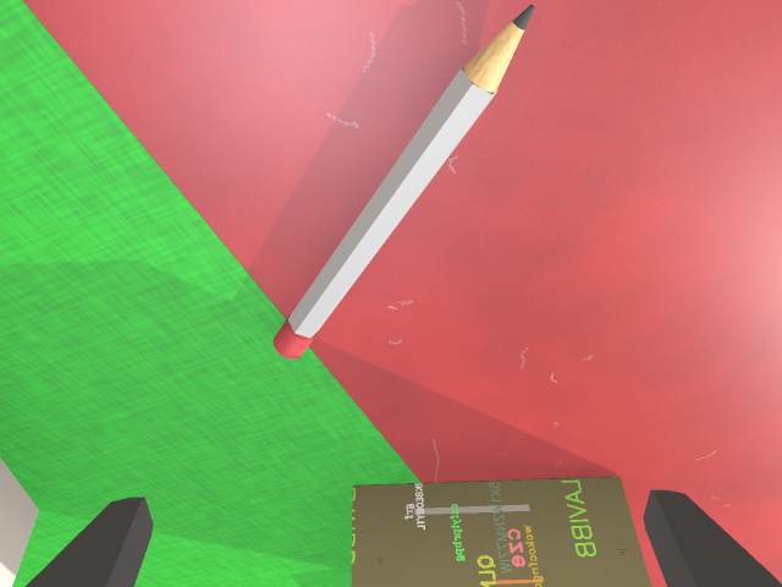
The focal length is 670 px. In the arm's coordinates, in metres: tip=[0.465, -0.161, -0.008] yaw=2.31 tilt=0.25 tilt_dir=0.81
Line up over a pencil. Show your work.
Pencil: pixel (402, 186)
Going straight down, the gripper lands at: (387, 225)
Offset right in the picture ≈ 0.004 m
Offset up in the picture ≈ 0.011 m
Picture right, in the arm's axes = (cos(yaw), sin(yaw)) = (cos(2.31), sin(2.31)) = (-0.674, 0.739)
Picture up, in the arm's axes = (-sin(yaw), cos(yaw)) = (-0.739, -0.674)
Move = offset right * picture right + offset up * picture up = 0.004 * (-0.674, 0.739) + 0.011 * (-0.739, -0.674) = (-0.011, -0.004) m
Goal = tip + move = (0.465, -0.161) + (-0.011, -0.004) = (0.454, -0.165) m
Length of the move = sqrt((-0.011)^2 + (-0.004)^2) = 0.012 m
Already lined up (within 0.02 m)? 0.012 < 0.02, so yes
